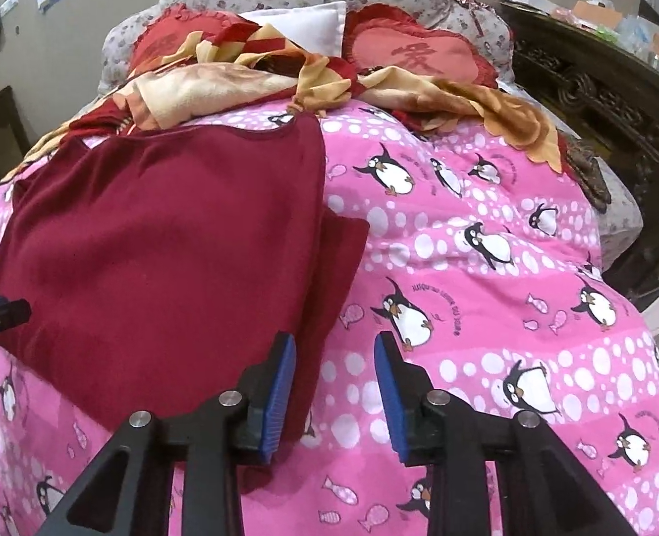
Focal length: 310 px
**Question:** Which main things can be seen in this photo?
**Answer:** Maroon cloth, patterned bedding, blanket, pillows, gripper jaws

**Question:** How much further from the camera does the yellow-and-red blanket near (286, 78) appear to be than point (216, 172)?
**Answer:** Depth-wise, the yellow-and-red blanket near (286, 78) exceeds point (216, 172) by 124 millimetres.

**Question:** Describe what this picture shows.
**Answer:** A gripper's two jaws are held over a bed with a pink penguin-print cover, where a folded maroon cloth lies in front of a rumpled patterned blanket and several pillows.

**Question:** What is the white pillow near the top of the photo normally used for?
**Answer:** Resting the head on

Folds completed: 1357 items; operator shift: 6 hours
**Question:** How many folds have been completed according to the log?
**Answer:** 1357 items

